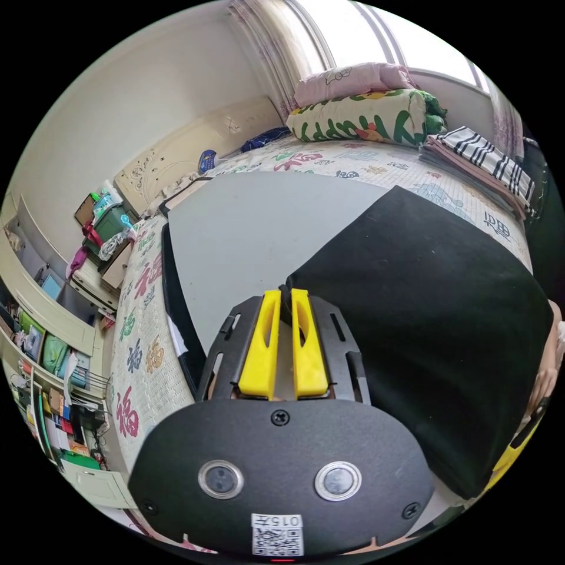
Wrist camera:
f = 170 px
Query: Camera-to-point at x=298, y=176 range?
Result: Close to 812 mm.
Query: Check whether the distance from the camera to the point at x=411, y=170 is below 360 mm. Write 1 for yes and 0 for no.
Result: 0
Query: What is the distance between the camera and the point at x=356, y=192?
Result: 572 mm.
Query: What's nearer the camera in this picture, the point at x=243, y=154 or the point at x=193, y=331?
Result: It looks like the point at x=193, y=331 is nearer.
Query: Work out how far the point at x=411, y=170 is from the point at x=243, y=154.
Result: My estimate is 2742 mm.
